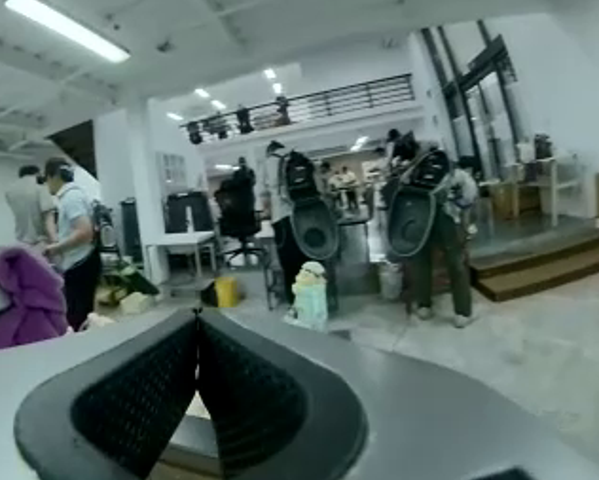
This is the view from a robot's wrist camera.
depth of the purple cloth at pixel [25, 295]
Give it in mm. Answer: ~175 mm
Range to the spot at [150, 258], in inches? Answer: ~123.1 in
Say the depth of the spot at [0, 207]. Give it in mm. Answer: ~3070 mm
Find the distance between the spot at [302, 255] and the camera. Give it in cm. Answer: ~248.1 cm
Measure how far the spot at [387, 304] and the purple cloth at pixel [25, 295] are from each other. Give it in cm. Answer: ~288.5 cm
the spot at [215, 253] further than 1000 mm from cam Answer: Yep
